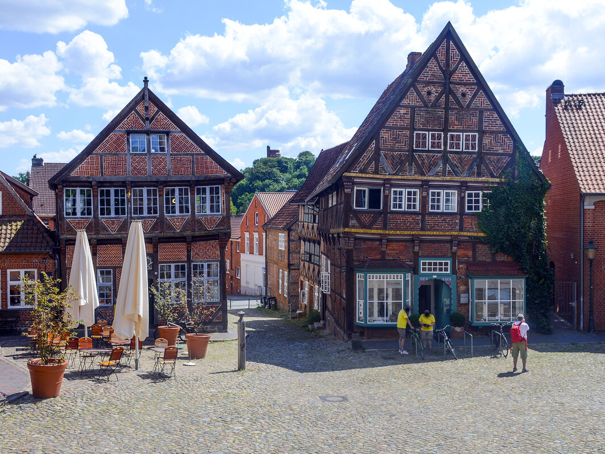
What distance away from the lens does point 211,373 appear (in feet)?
53.2

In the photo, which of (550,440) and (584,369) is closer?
(550,440)

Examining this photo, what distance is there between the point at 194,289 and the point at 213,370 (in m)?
6.49

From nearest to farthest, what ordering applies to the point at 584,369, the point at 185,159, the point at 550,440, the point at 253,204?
the point at 550,440
the point at 584,369
the point at 185,159
the point at 253,204

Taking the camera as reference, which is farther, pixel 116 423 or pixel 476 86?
pixel 476 86

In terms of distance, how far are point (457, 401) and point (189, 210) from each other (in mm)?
14223

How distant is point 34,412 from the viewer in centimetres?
1202

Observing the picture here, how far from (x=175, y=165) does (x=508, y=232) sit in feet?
44.3

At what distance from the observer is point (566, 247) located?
81.9ft

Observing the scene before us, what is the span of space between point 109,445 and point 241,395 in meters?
4.11

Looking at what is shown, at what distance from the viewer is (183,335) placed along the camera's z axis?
75.8 feet

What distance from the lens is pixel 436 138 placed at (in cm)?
2207

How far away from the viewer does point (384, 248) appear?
21.5m

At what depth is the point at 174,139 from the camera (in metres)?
23.9

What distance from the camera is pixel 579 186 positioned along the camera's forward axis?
23.1 metres

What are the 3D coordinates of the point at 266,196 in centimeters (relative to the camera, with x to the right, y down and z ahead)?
(-301, -252, 4786)

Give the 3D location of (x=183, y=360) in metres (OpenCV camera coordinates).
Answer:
(-3.75, 4.23, 18.25)

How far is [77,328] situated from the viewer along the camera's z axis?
74.4ft

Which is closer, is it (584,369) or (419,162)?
(584,369)

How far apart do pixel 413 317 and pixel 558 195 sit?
10070 mm

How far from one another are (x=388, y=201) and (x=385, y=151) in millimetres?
1899

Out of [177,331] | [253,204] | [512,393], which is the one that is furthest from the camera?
[253,204]

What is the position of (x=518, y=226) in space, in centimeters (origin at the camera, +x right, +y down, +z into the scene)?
(823, -1, 2202)
